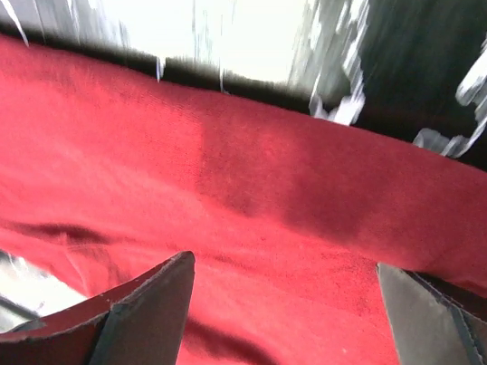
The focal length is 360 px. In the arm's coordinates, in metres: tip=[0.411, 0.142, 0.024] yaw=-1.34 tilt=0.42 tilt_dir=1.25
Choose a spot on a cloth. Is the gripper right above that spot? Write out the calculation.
Cloth: pixel (126, 168)
Spot straight below the gripper: (291, 248)
Error right in the picture ≈ -0.076 m
Error up in the picture ≈ 0.027 m
Picture right, in the arm's axes = (cos(yaw), sin(yaw)) = (cos(-1.34), sin(-1.34)) = (0.229, -0.973)
Picture up, in the arm's axes = (-sin(yaw), cos(yaw)) = (0.973, 0.229)
Move = error right × picture right + error up × picture up = -0.076 × (0.229, -0.973) + 0.027 × (0.973, 0.229) = (0.009, 0.080) m
Target = tip + move = (0.411, 0.142) + (0.009, 0.080) = (0.420, 0.222) m
Distance to move = √(0.009² + 0.080²) = 0.081 m
Lined up (within 0.02 m)? 0.081 ≥ 0.02, so no
